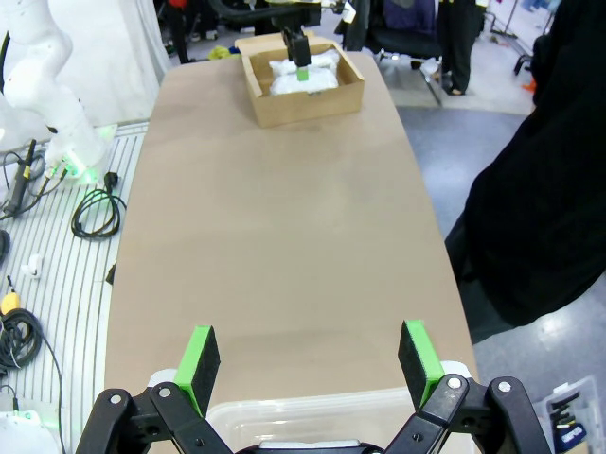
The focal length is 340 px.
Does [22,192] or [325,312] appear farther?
[22,192]

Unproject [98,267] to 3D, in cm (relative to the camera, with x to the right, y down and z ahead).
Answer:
(-47.8, 7.7, 70.6)

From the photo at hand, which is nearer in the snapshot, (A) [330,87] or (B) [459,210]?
(A) [330,87]

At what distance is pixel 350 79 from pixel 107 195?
26.08 inches

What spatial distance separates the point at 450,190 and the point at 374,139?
1261 millimetres

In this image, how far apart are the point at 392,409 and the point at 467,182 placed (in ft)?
5.591

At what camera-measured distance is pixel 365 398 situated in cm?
40.4

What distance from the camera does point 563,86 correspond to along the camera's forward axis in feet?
1.236

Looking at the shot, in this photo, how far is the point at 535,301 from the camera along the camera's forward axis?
0.549m

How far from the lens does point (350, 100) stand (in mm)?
734

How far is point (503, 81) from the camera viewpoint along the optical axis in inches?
95.80

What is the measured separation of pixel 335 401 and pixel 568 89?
0.551m

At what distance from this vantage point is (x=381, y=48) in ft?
6.454

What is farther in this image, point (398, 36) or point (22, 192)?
point (398, 36)

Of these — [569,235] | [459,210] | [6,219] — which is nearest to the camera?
[569,235]

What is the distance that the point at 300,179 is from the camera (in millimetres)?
662

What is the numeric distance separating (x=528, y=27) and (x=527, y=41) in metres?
0.571

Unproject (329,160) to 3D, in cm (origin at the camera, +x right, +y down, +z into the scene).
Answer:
(5.3, -15.0, 68.9)

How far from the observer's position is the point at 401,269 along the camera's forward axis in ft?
1.856

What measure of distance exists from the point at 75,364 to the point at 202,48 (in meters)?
2.593

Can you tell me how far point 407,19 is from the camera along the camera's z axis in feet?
6.518

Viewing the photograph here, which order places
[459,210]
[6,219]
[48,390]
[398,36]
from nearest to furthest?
[48,390] → [6,219] → [459,210] → [398,36]

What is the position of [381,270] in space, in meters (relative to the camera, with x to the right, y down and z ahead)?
(0.128, 0.061, 0.564)
